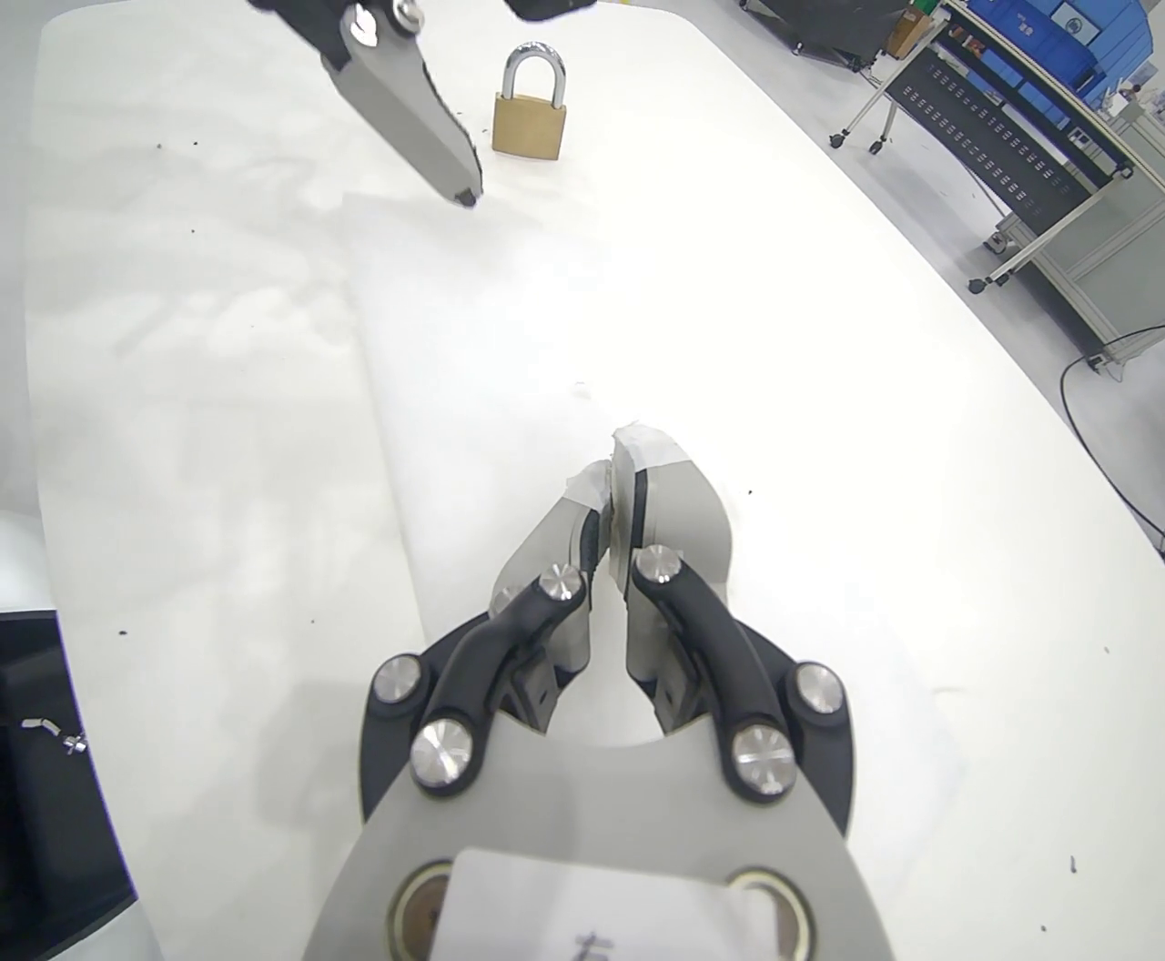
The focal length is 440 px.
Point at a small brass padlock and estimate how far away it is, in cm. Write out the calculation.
Pixel: (528, 125)
Edges: (496, 95), (562, 103)
Apparent span = √((562 - 496)² + (103 - 95)²) = 66 px
True span ≈ 4.1 cm
Distance from the camera = focal length · true span / apparent span = 440 · 4.1 / 66 = 27.3 cm
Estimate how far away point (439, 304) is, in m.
0.215
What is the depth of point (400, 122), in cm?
12.2
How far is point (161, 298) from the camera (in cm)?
17.8
